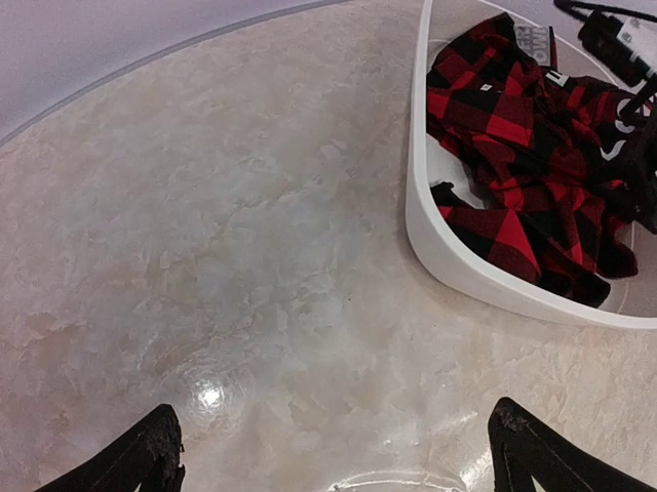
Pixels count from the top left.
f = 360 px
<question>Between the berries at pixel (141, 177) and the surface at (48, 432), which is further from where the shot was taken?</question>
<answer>I can't spot any berries.</answer>
